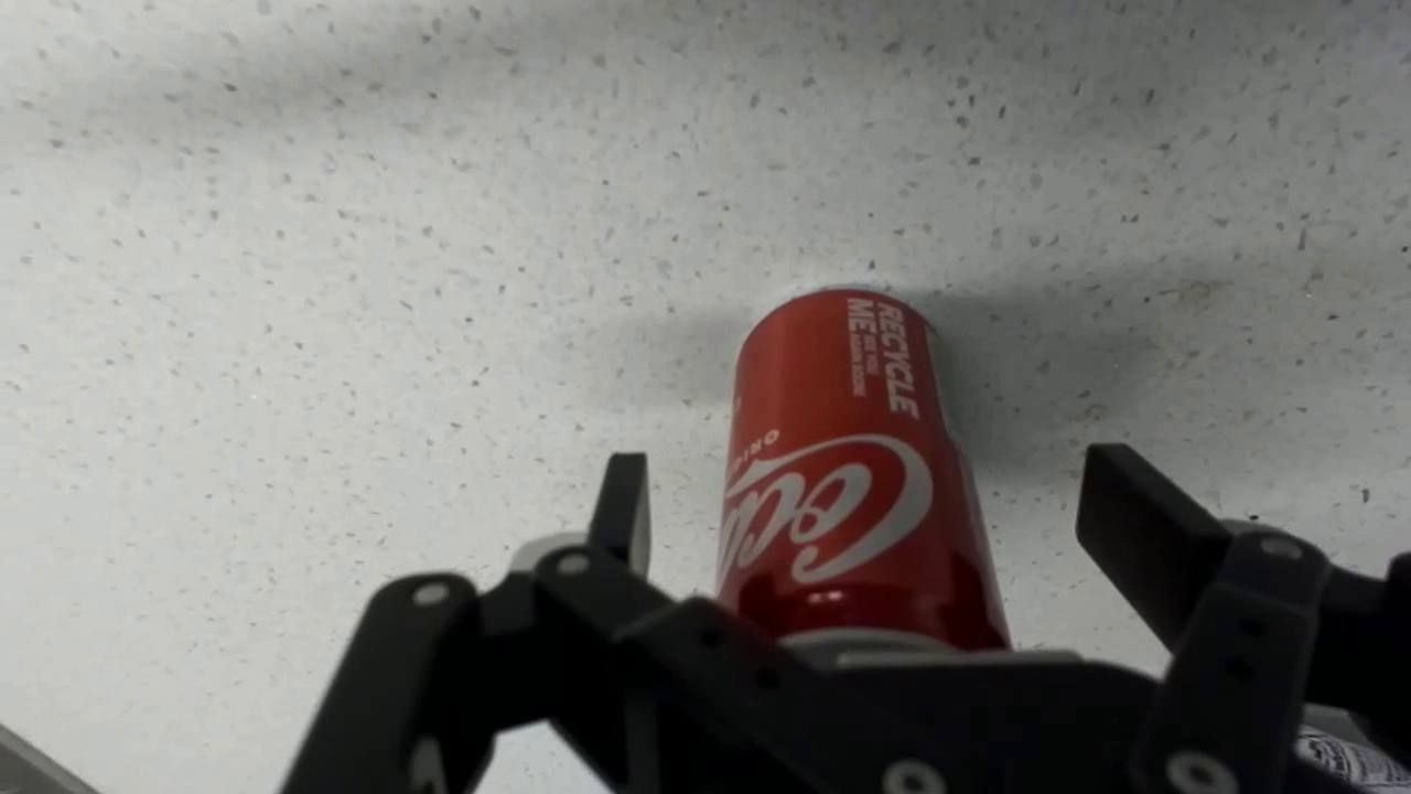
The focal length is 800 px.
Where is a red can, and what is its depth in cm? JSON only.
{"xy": [854, 569], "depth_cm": 14.0}
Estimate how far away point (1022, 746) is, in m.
0.082
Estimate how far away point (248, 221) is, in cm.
20.9
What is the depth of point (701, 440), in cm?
24.6
